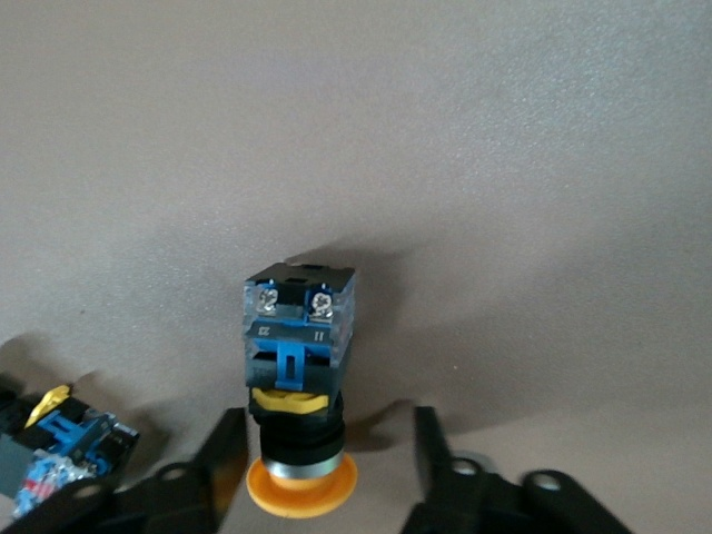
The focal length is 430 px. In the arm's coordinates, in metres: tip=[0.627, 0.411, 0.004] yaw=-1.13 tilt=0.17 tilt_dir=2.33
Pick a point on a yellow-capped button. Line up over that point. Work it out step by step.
Yellow-capped button: at (297, 368)
Going straight down, the gripper lands at: (330, 425)
Gap right in the image ≈ -0.002 m
Gap up in the image ≈ 0.035 m
Image right, in the arm's axes = (cos(yaw), sin(yaw)) = (cos(-1.13), sin(-1.13)) = (0.427, -0.904)
Image up, in the arm's axes = (-sin(yaw), cos(yaw)) = (0.904, 0.427)
Move = gap right × image right + gap up × image up = -0.002 × (0.427, -0.904) + 0.035 × (0.904, 0.427) = (0.031, 0.017) m
New position = tip + move = (0.627, 0.411) + (0.031, 0.017) = (0.658, 0.428) m
Distance to move = √(0.031² + 0.017²) = 0.035 m
Already lined up (within 0.02 m)? 0.035 ≥ 0.02, so no
